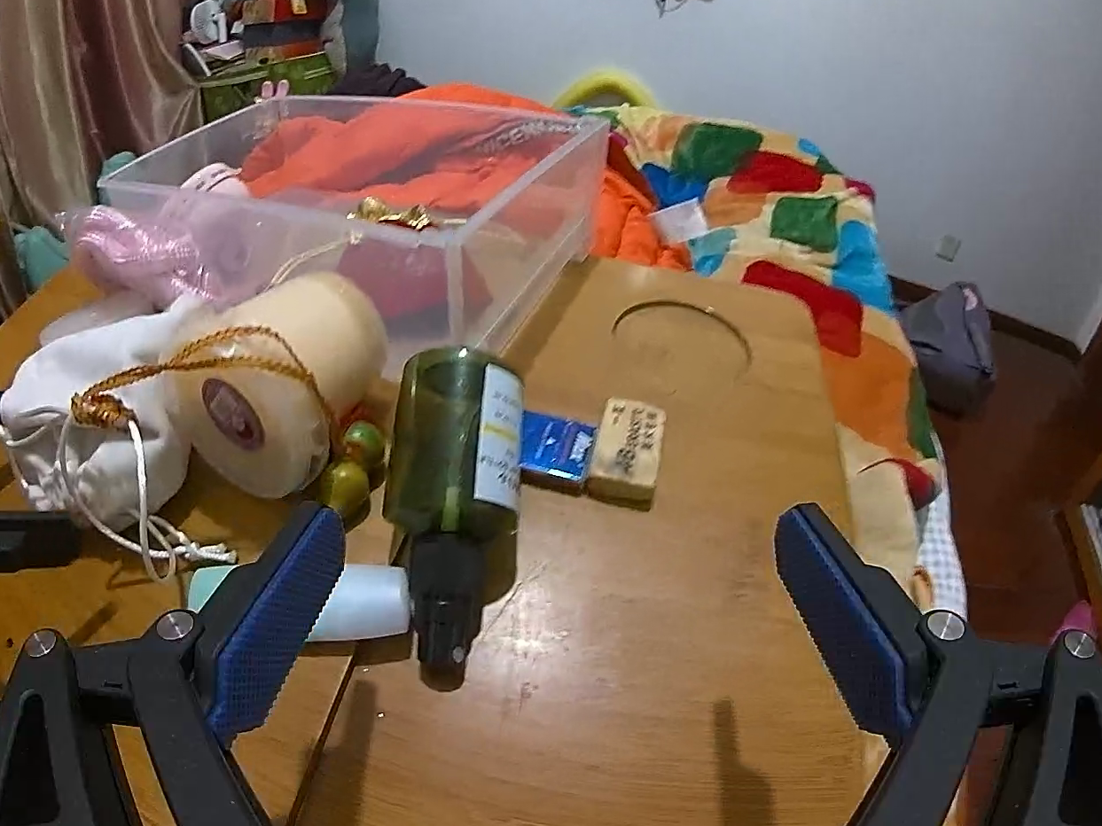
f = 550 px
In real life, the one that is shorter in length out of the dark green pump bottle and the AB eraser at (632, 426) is the AB eraser.
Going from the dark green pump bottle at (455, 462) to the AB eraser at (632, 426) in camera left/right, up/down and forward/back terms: 6 cm right, 0 cm up and 5 cm forward.
